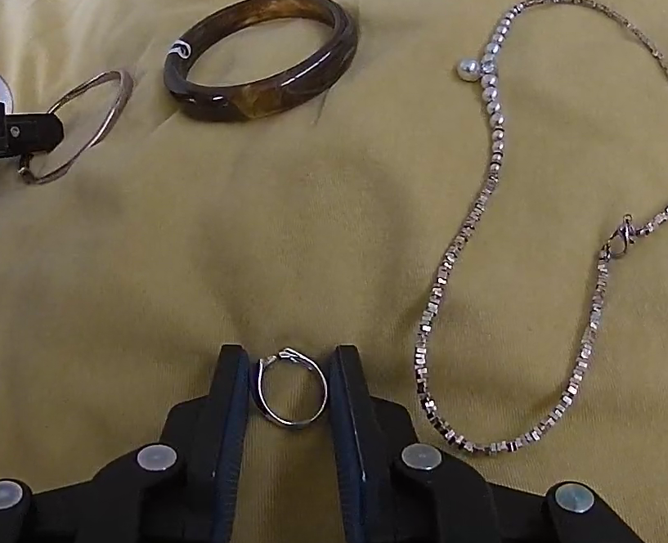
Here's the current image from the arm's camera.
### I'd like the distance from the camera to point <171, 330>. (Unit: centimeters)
It's about 12.5cm away.

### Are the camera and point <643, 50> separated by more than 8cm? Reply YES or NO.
YES

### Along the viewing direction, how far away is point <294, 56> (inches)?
6.7in.

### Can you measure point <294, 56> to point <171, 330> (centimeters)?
Close to 10.8cm.

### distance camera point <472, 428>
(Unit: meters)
About 0.100m from the camera.

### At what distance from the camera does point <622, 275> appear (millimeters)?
109mm or so.

